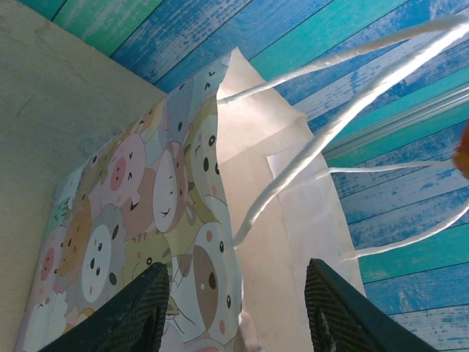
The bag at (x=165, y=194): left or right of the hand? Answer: left
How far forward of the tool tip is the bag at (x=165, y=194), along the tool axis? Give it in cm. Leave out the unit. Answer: 7.6
